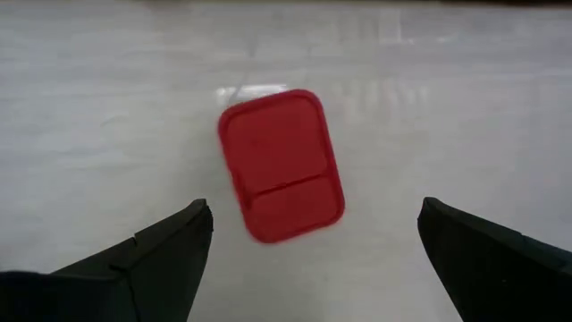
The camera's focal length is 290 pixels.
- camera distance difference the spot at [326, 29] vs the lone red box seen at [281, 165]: 7.7 cm.
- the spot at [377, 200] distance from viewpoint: 22.8 cm.
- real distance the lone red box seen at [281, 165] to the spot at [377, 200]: 12.9 cm.
